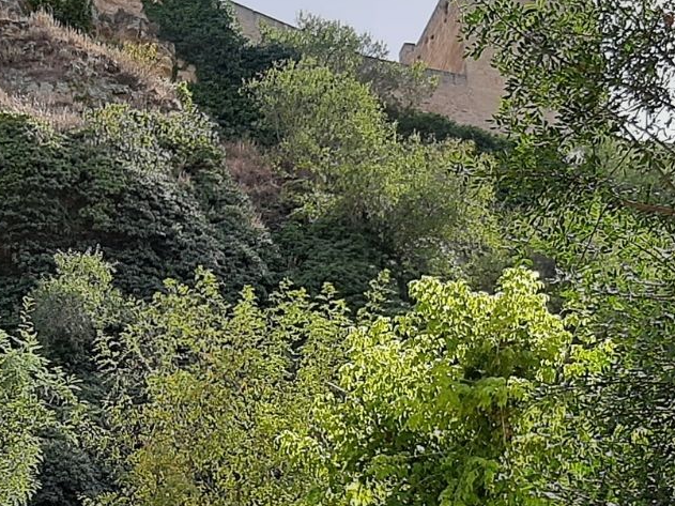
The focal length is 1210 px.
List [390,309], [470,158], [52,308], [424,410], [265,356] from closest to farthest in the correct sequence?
[470,158], [424,410], [265,356], [52,308], [390,309]

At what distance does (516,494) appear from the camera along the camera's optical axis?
7.21 meters

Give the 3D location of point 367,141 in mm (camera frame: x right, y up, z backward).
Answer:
(555, 2259, -25151)

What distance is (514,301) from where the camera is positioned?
8248 mm

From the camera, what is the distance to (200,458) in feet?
36.0

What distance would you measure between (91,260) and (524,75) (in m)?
14.5

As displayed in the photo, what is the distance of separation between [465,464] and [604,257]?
11.8ft

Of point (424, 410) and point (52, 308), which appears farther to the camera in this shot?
point (52, 308)

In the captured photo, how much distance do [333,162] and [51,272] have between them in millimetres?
7963

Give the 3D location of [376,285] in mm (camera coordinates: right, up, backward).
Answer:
(386, -347, -13307)

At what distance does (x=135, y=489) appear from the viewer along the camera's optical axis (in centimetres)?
1130

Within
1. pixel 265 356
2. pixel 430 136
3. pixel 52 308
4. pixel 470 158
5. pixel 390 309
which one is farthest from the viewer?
pixel 430 136

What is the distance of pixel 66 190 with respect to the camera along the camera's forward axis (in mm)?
19675

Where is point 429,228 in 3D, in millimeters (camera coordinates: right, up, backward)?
(1629, 450, -22972)

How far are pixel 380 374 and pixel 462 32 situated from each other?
4.63 m

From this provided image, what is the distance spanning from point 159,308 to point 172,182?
7185mm

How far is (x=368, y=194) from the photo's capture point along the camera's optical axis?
23.1m

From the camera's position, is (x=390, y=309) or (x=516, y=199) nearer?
(x=516, y=199)

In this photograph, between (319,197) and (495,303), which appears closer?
(495,303)

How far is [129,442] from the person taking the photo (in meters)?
12.2

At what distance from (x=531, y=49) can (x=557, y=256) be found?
2.92 ft

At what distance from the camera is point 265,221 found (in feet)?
77.9

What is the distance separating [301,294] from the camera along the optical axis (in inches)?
502
